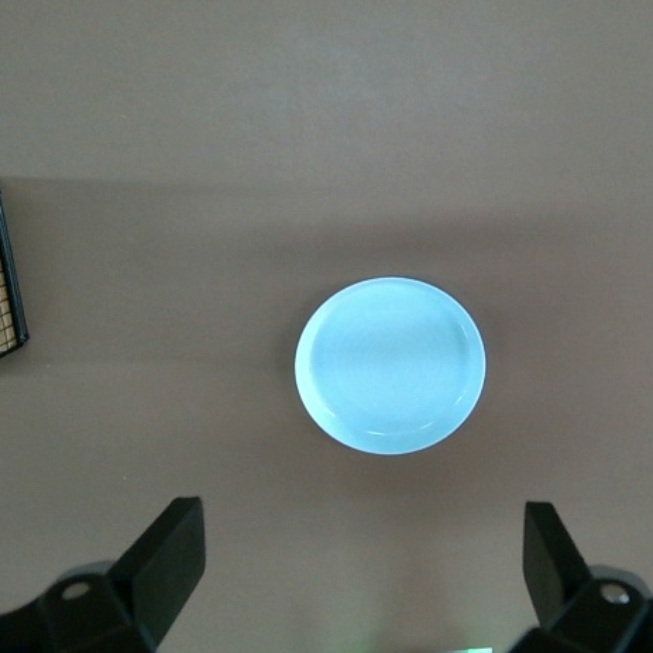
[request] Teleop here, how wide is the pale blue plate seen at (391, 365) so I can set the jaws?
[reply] 18.4 cm
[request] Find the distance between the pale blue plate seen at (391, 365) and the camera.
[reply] 54.1 cm
